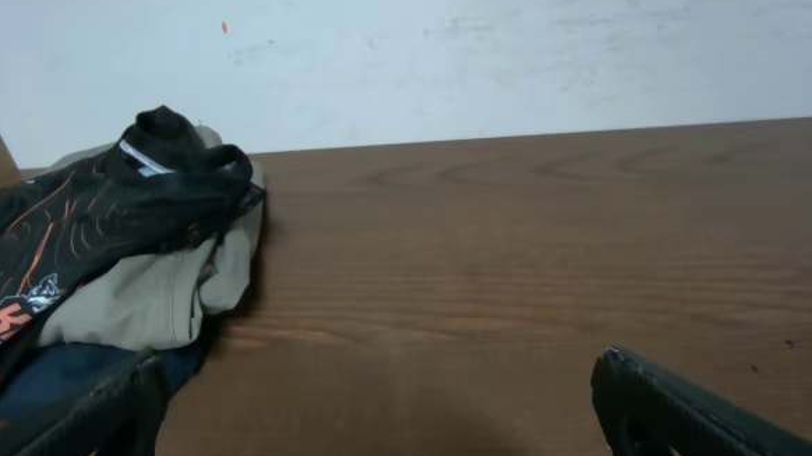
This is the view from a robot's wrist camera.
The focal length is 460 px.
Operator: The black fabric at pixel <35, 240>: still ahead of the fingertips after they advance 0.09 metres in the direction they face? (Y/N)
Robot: Y
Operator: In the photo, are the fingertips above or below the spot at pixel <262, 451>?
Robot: above
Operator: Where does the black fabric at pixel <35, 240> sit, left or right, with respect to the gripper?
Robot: left
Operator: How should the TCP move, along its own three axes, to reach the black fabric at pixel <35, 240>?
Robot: left: 0.235 metres; down: 0.079 metres; forward: 0.194 metres
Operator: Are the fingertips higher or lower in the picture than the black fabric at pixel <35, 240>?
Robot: lower
